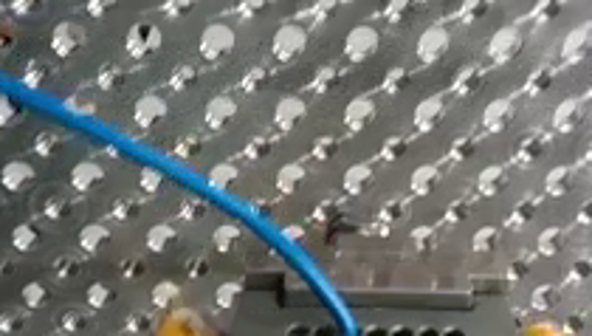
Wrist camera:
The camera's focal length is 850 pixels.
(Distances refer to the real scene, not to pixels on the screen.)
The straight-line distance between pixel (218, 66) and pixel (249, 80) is 0.9cm.
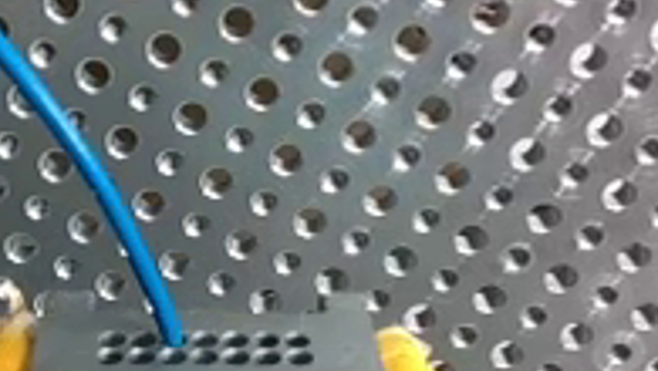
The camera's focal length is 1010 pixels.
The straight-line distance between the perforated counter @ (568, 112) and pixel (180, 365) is 18.6cm.
